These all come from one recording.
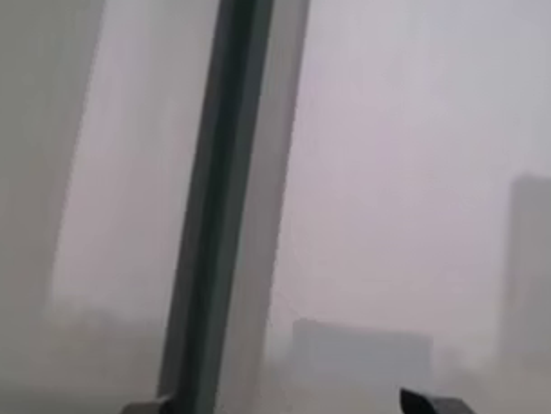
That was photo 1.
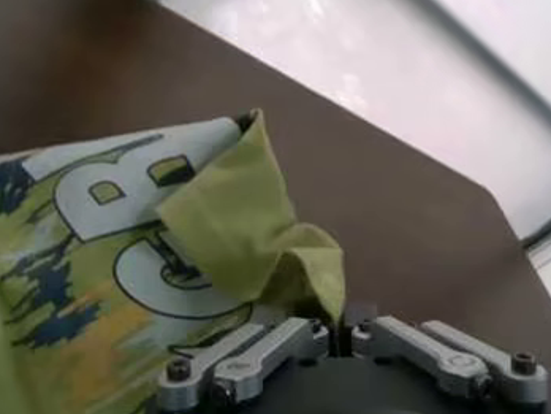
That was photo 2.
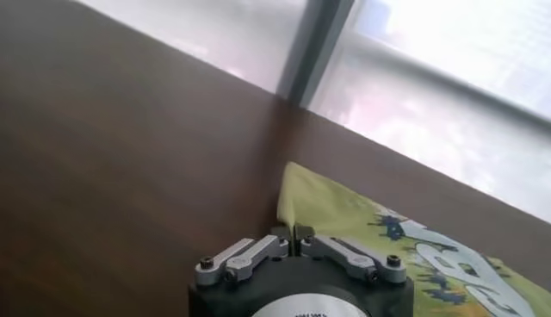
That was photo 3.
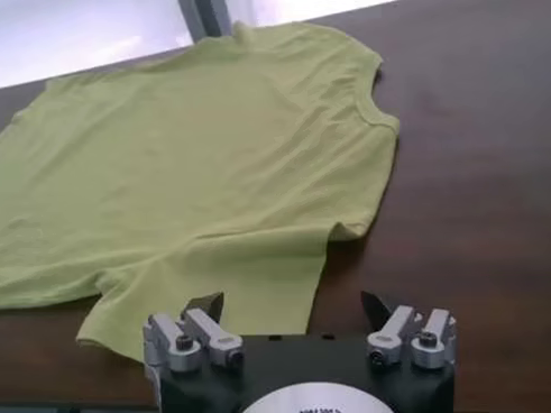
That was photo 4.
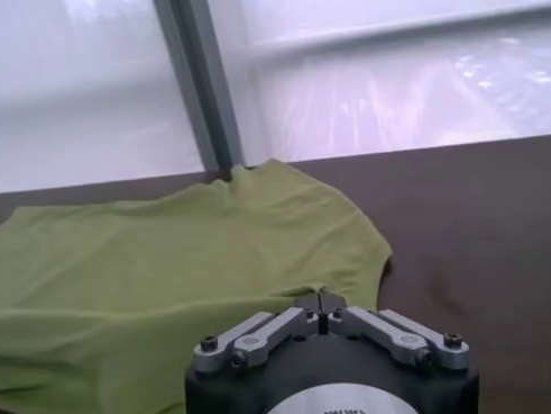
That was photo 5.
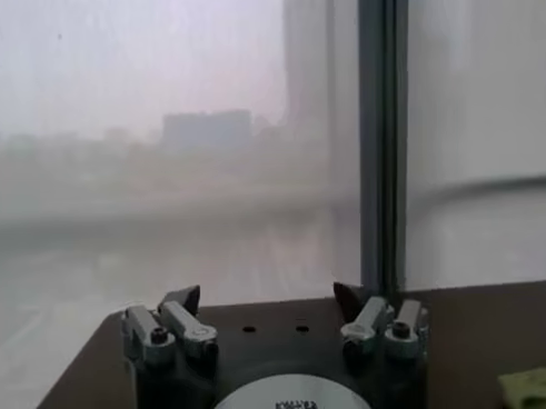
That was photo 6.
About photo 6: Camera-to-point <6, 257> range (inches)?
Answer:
26.4 in
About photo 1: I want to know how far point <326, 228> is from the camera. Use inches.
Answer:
38.0 in
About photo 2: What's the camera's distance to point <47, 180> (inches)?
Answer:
13.3 in
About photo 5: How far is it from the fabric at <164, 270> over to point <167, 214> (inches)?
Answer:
5.0 in
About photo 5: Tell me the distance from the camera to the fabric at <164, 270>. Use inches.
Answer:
19.1 in
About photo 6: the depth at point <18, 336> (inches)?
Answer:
28.0 in
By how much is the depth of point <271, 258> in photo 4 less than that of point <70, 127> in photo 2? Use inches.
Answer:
3.9 in
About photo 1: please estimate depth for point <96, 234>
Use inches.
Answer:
40.9 in
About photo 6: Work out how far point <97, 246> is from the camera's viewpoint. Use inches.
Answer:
26.7 in
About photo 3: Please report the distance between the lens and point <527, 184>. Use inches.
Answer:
25.6 in
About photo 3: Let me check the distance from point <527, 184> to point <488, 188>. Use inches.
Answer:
3.0 in
